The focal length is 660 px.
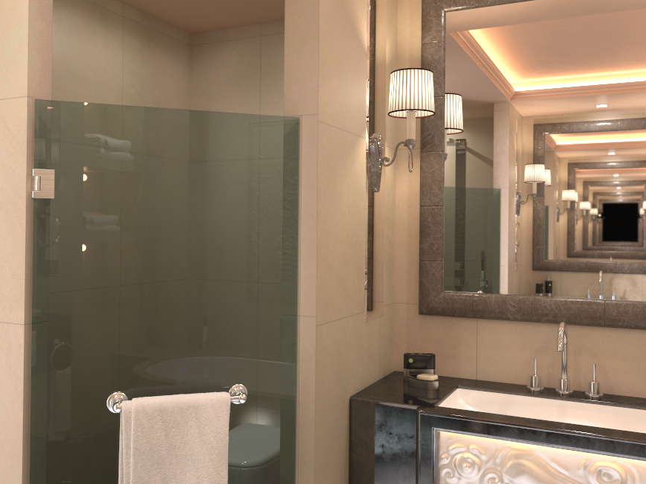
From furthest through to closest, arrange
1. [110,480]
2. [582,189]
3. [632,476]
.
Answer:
1. [110,480]
2. [582,189]
3. [632,476]

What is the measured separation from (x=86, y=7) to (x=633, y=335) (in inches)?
102

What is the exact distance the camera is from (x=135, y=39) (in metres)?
3.12

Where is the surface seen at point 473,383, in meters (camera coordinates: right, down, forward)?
(0.58, 0.54, 2.54)

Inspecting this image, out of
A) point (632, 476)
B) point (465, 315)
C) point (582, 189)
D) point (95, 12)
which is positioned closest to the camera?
point (632, 476)

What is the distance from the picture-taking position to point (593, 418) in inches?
91.1

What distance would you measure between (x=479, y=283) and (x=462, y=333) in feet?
0.70

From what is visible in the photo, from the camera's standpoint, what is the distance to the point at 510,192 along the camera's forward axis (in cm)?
254

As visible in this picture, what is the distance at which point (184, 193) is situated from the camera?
5.27m

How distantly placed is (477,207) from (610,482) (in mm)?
1077

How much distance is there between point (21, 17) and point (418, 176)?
1.58 meters

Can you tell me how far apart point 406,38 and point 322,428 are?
63.1 inches

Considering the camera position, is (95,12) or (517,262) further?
(95,12)

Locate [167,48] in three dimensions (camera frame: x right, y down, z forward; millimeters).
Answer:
(-800, -999, 3341)

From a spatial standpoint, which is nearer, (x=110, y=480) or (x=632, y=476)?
(x=632, y=476)

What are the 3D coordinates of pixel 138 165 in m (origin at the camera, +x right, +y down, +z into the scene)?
(-1.47, -0.61, 5.21)

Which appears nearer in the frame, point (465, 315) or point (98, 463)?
point (465, 315)

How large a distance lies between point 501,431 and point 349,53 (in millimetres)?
1331

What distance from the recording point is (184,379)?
4.92 metres

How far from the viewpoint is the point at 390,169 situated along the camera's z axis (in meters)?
2.67

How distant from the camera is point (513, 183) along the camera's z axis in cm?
253

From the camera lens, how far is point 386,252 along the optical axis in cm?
265

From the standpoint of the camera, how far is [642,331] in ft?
7.79
